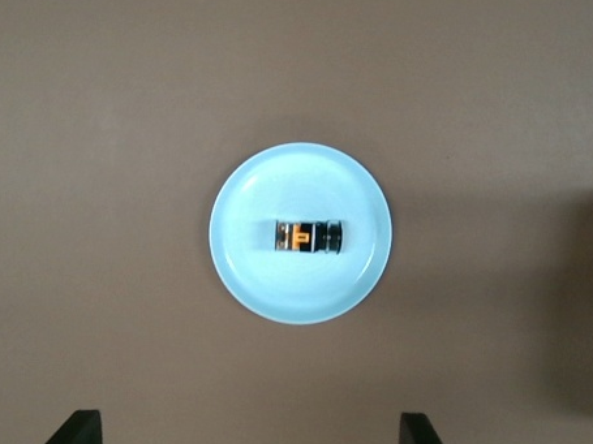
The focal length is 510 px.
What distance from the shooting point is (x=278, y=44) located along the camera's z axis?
1.692 feet

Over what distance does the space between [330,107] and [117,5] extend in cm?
23.5

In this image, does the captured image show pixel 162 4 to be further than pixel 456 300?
No

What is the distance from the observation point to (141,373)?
1.785 feet

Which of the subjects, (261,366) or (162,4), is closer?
(162,4)

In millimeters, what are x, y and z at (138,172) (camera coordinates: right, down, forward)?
(-164, -51, 524)

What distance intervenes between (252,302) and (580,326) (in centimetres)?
36.0

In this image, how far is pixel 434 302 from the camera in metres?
0.545

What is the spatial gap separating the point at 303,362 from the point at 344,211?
172mm

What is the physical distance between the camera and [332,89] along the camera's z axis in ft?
1.711

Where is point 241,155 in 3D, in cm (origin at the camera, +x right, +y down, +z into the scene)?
(-5.7, -6.8, 52.5)

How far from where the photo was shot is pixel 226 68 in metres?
0.516

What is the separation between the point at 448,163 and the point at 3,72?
46.6 centimetres

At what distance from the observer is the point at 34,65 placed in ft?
1.676

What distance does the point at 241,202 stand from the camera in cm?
52.1

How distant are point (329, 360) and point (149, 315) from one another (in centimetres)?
20.2

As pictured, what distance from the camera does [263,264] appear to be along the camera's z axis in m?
0.530

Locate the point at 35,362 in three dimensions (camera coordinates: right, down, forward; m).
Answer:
(-0.288, 0.155, 0.540)

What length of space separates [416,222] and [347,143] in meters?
0.110

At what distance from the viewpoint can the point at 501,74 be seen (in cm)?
52.5
